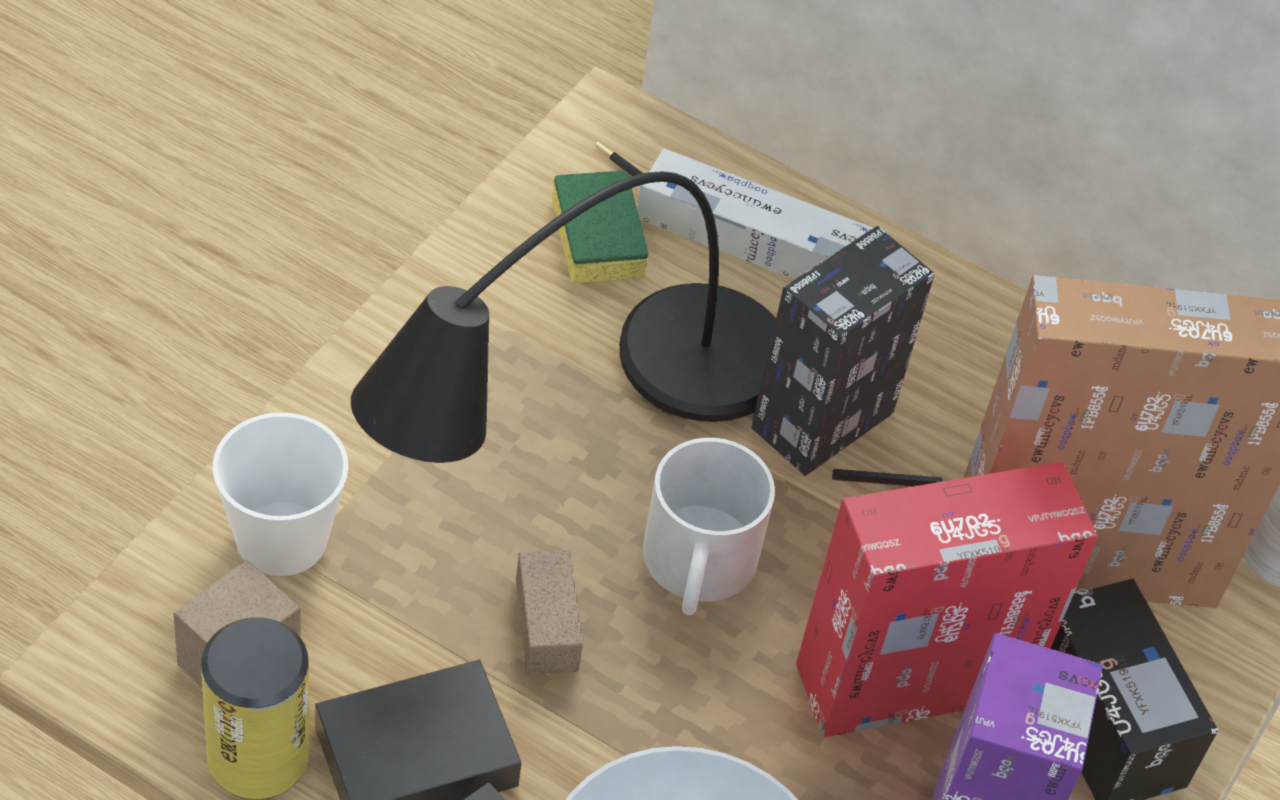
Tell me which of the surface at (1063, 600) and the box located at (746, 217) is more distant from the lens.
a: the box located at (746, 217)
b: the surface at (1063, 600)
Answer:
a
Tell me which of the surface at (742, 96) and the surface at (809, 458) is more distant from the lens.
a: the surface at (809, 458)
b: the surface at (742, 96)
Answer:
b
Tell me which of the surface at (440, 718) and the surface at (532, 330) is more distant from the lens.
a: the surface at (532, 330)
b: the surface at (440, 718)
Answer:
a
